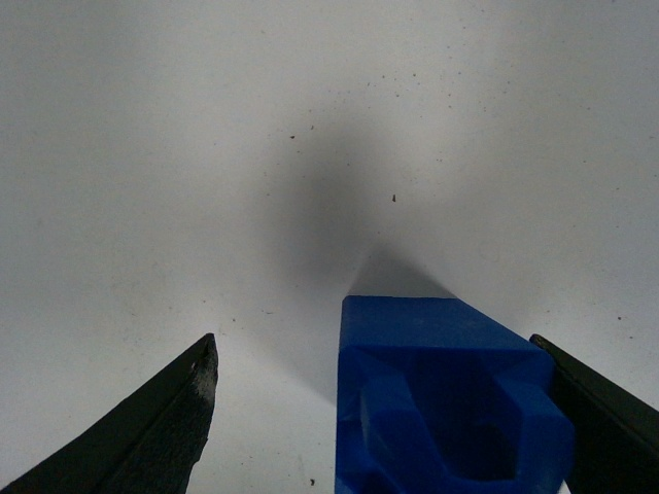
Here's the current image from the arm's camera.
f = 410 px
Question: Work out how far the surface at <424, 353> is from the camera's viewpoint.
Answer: About 3.2 inches

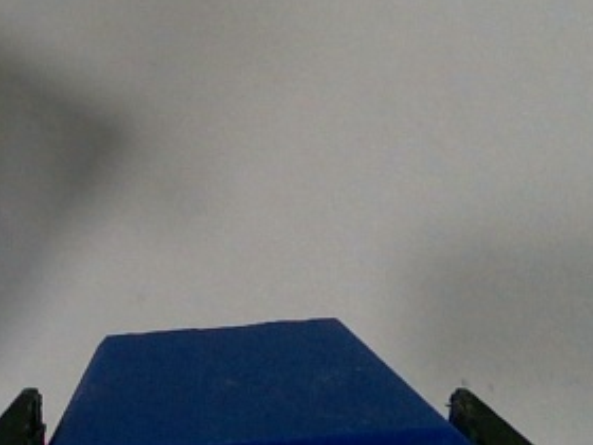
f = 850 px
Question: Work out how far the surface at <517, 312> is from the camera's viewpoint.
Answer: About 10.6 inches

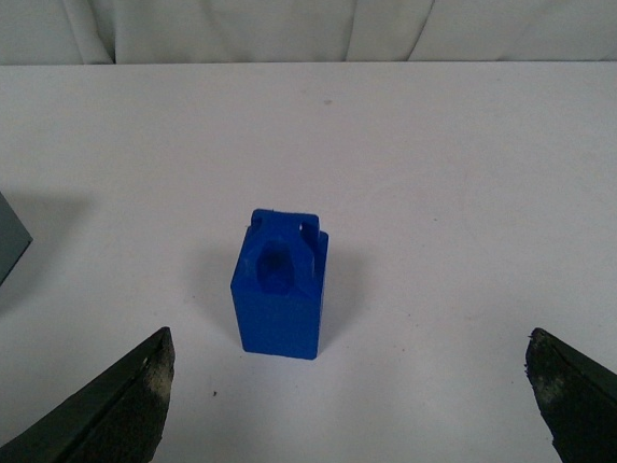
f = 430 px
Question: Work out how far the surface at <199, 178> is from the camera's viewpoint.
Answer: About 14.5 inches

